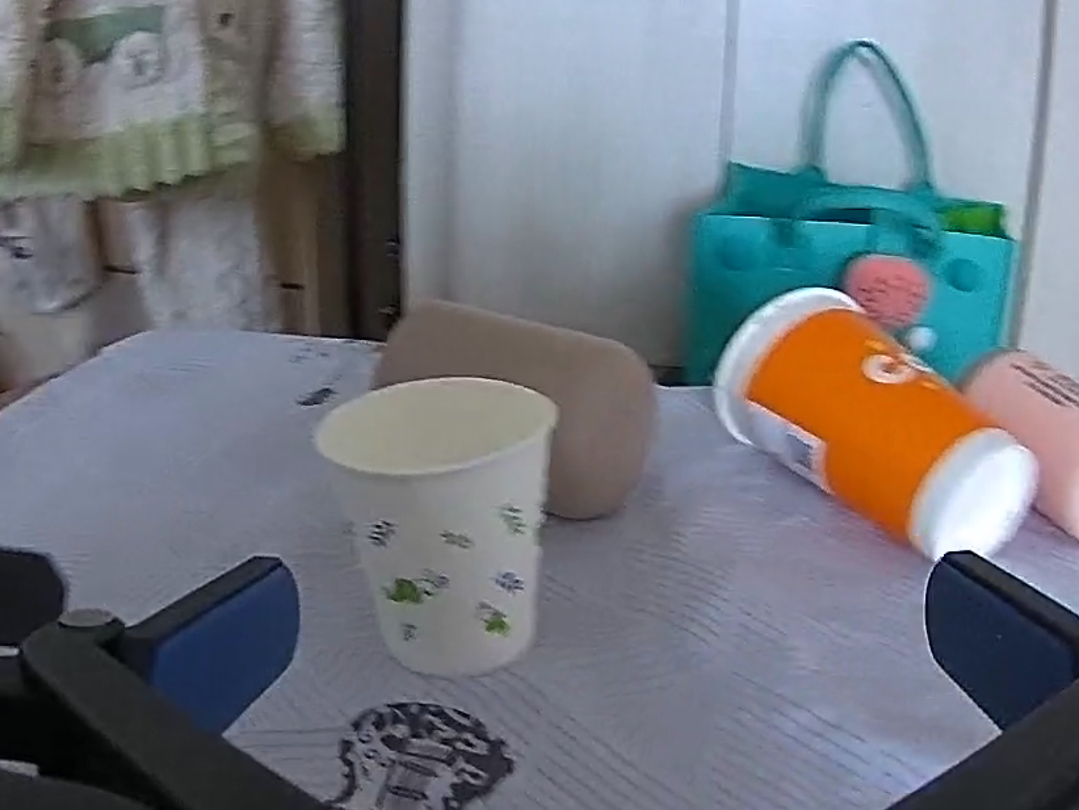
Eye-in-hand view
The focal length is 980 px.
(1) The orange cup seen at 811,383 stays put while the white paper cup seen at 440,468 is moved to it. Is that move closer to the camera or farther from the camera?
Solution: Farther
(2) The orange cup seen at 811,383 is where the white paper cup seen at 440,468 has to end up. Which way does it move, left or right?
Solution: Right
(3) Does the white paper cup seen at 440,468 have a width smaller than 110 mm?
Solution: Yes
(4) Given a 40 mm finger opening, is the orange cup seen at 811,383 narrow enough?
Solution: No
